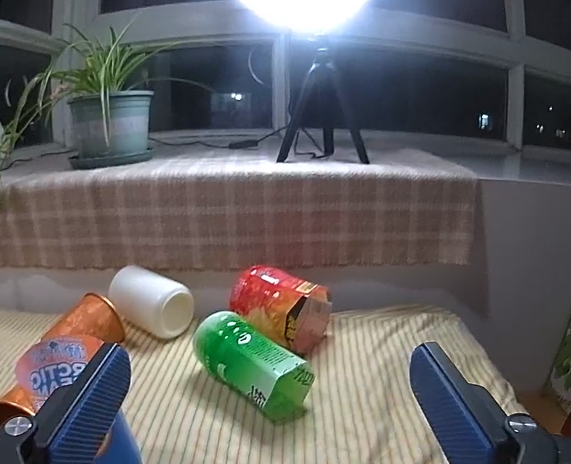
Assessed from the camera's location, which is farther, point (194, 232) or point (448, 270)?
point (448, 270)

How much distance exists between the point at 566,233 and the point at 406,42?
88.7 cm

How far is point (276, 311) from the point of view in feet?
1.308

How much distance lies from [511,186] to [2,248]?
77.8 centimetres

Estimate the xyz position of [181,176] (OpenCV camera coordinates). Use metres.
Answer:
(-0.130, -0.070, 0.463)

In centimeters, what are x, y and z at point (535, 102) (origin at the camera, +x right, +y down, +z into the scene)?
(99.2, -51.4, 120.7)

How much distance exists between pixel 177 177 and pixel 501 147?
1.257 metres

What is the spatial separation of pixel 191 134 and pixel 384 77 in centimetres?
67.3

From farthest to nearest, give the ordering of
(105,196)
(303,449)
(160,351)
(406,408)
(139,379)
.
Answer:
(105,196), (160,351), (139,379), (406,408), (303,449)

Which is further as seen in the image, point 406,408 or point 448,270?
point 448,270

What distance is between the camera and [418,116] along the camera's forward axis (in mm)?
1233

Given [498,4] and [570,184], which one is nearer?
[570,184]

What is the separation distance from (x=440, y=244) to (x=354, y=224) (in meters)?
0.132

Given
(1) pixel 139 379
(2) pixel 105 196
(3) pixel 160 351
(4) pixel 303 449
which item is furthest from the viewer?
(2) pixel 105 196

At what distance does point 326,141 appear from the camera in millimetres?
616

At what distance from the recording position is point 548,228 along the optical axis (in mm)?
514

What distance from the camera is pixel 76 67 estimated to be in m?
1.045

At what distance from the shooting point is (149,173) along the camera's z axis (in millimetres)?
466

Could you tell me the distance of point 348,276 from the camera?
0.514 metres

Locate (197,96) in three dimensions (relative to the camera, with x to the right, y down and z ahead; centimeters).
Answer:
(-28.9, -45.1, 118.4)

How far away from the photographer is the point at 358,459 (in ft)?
0.867

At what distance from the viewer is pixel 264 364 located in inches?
12.38

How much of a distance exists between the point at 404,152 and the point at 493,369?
1.325 feet
